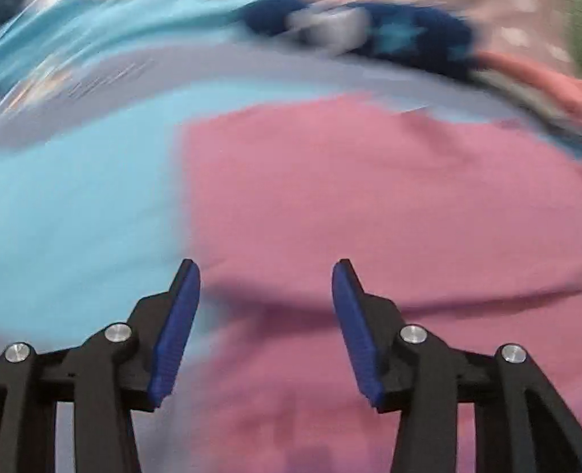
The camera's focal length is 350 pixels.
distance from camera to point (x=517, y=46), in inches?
Point (x=517, y=46) sits about 29.2 in away.
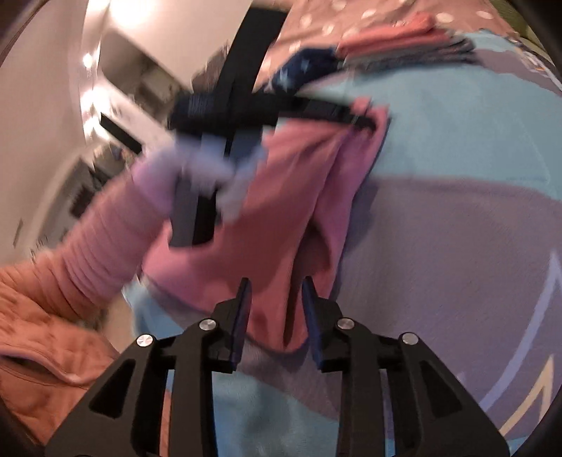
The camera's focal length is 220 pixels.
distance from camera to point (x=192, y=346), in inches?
Point (x=192, y=346) sits about 2.4 in away.
